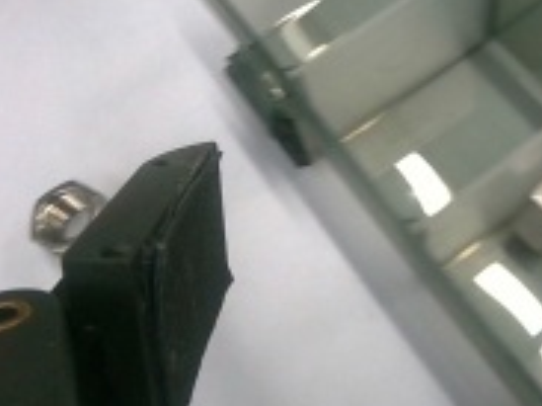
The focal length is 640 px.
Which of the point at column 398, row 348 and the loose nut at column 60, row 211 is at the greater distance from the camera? I'd go with the loose nut at column 60, row 211.
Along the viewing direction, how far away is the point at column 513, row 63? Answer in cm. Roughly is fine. The depth is 18 cm.
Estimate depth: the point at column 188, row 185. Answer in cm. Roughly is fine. I'd estimate 9 cm.
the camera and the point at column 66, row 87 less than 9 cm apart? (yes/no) no
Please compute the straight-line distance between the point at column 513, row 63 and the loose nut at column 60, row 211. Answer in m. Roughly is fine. approx 0.14 m
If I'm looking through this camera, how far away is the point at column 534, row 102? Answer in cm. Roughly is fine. Depth: 18 cm.
